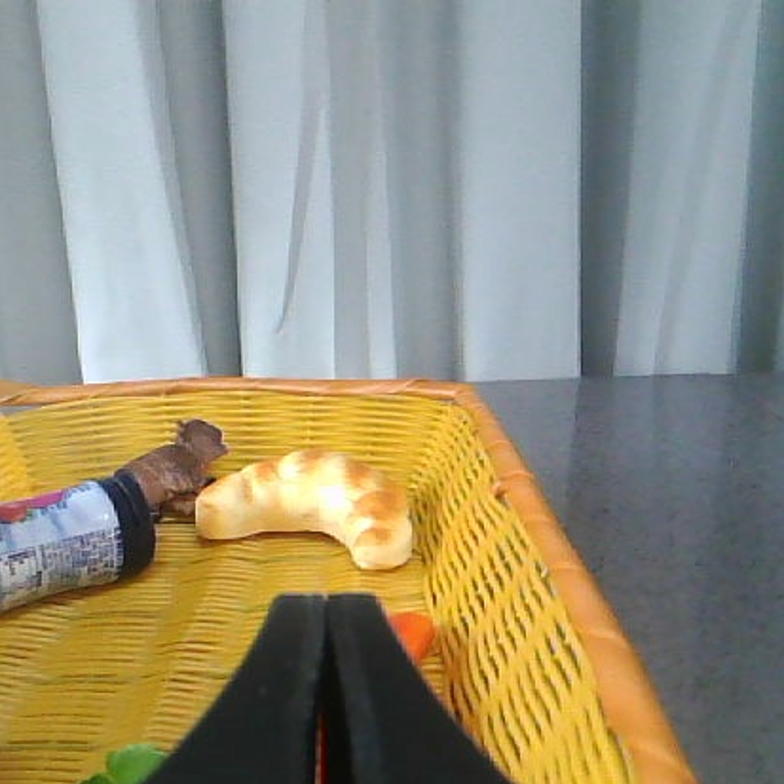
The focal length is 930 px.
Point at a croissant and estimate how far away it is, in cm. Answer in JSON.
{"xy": [333, 494], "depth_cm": 46.1}
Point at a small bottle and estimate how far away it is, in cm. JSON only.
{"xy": [19, 551], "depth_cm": 39.0}
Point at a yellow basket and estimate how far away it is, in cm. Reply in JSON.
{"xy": [105, 669], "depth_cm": 36.8}
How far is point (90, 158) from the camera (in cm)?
71.0
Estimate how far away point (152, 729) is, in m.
0.331
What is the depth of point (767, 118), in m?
0.714
